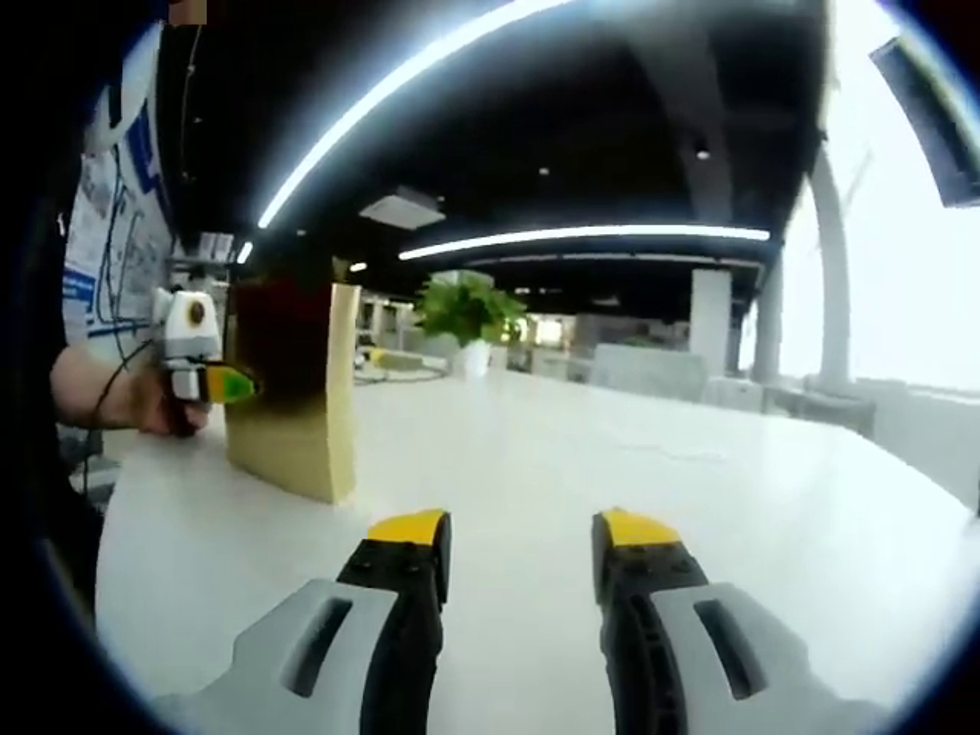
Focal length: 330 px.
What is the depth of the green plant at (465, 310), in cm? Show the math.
Actual size ~ 29.0 cm
Edge pixels: (419, 295), (509, 325)
Size in pixels = sqrt((509 - 419)**2 + (325 - 295)**2) = 95 px
Distance from the camera = focal length * actual size / size in pixels = 330 * 29.0 / 95 = 100.7 cm
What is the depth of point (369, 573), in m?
0.06
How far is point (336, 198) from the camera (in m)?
3.53
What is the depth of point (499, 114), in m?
2.10
